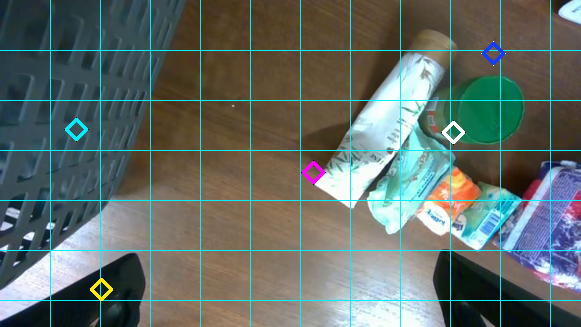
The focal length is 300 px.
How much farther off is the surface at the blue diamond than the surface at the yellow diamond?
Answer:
Along the optical axis, the surface at the blue diamond is offset behind the surface at the yellow diamond by 28.1 cm.
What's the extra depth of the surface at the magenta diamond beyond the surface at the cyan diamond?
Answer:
Behind the surface at the cyan diamond, at a greater camera distance, sits the surface at the magenta diamond, by 16.9 cm.
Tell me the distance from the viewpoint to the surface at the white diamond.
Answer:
The surface at the white diamond lies at roughly 30.0 cm from the camera.
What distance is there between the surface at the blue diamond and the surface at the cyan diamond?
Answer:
The segment joining the surface at the blue diamond and the surface at the cyan diamond has a length of 43.6 cm.
